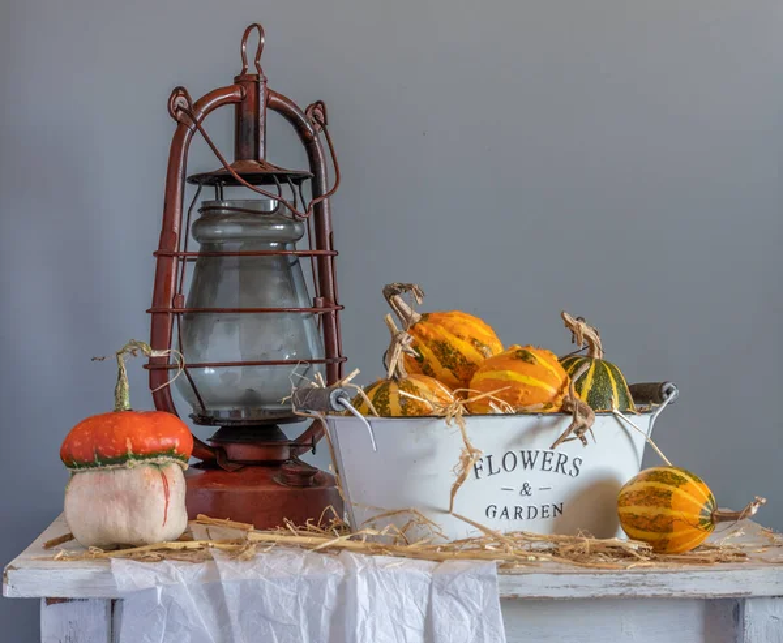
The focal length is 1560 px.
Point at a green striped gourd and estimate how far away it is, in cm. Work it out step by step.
Position in the image: (595, 371)
Edge pixels: (563, 312), (617, 410)
Apparent size = √((617 - 563)² + (410 - 312)²) = 112 px
Real size ≈ 7.8 cm
Depth = focal length · real size / apparent size = 1560 · 7.8 / 112 = 108.6 cm
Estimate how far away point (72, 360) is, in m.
1.402
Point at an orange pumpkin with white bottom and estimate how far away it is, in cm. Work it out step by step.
Position in the image: (125, 472)
Edge pixels: (120, 543), (138, 342)
Apparent size = √((138 - 120)² + (543 - 342)²) = 202 px
Real size ≈ 13.5 cm
Depth = focal length · real size / apparent size = 1560 · 13.5 / 202 = 104.3 cm
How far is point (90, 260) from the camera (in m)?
1.407
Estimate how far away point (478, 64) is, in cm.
144.3
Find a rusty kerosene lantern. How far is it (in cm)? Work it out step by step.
Position in the image: (249, 305)
Edge pixels: (245, 31), (257, 524)
Apparent size = √((257 - 245)² + (524 - 31)²) = 493 px
Real size ≈ 37.9 cm
Depth = focal length · real size / apparent size = 1560 · 37.9 / 493 = 119.9 cm
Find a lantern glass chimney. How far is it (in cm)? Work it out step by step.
Position in the image: (247, 326)
Edge pixels: (244, 423), (249, 201)
Apparent size = √((249 - 244)² + (423 - 201)²) = 222 px
Real size ≈ 17.1 cm
Depth = focal length · real size / apparent size = 1560 · 17.1 / 222 = 120.2 cm
